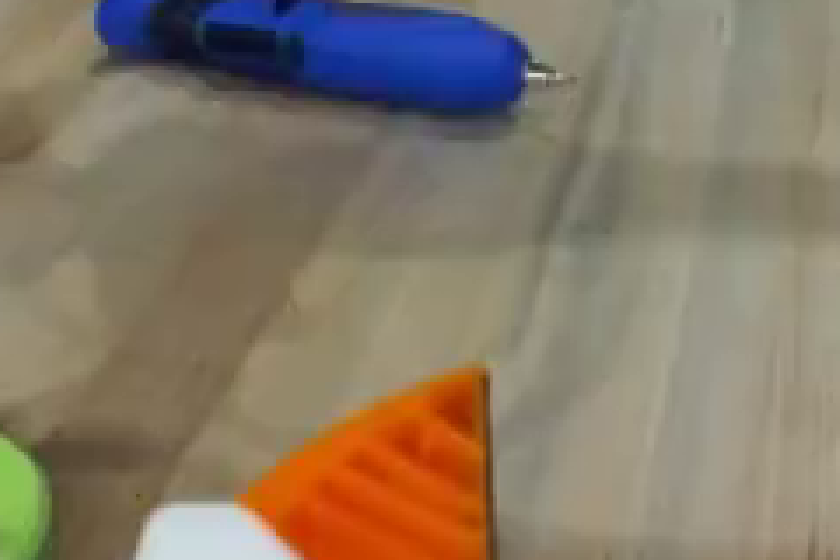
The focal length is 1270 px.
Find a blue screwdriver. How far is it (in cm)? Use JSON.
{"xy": [435, 61], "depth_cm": 57.6}
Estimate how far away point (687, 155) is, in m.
0.59
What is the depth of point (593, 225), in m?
0.54
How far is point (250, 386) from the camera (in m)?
0.43
